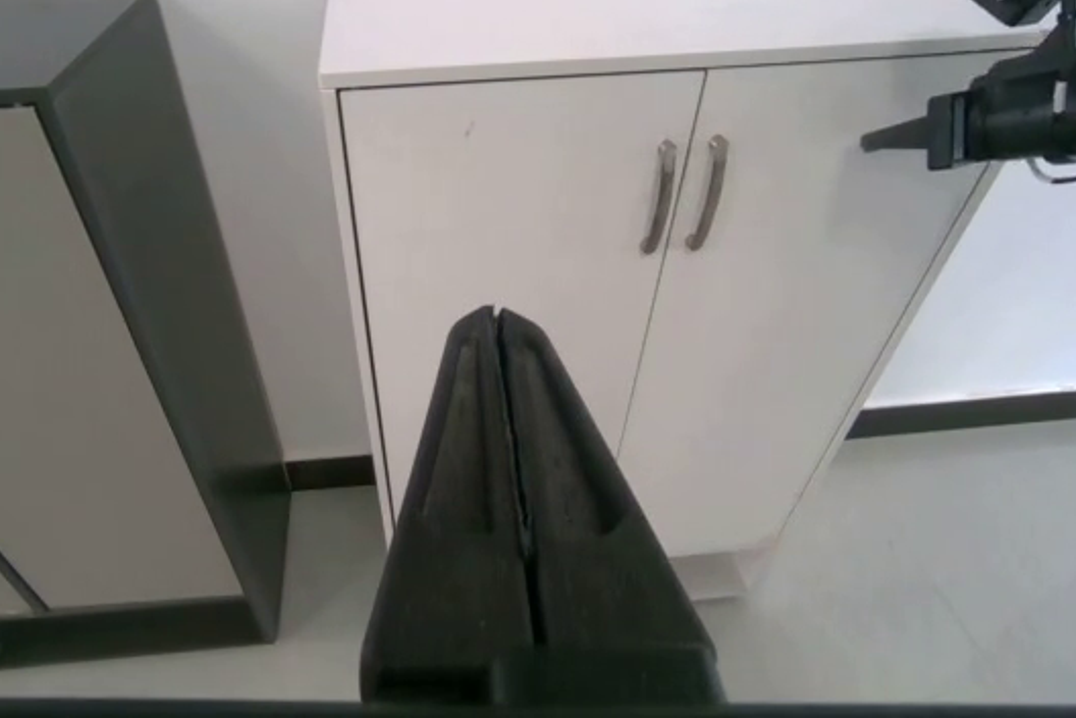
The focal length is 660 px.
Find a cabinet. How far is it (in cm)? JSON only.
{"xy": [506, 209], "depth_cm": 53.4}
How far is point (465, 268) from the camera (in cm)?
56.9
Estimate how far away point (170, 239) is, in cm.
66.8
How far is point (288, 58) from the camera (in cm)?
71.9
